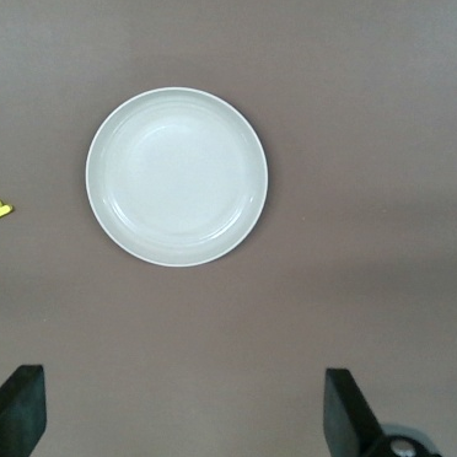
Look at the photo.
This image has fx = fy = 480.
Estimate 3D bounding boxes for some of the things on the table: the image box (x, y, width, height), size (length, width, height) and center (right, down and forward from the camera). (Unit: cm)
- white plate: [86, 87, 182, 180]; [19.4, 19.3, 2.0]; [-5.7, -5.6, 53.0] cm

